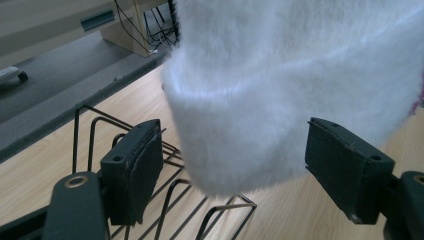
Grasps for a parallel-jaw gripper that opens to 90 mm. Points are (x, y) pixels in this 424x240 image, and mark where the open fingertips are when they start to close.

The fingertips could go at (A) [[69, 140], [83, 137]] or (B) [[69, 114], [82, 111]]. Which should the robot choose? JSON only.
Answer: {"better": "A", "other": "misses"}

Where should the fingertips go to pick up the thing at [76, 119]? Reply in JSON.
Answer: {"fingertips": [[68, 143], [84, 138]]}

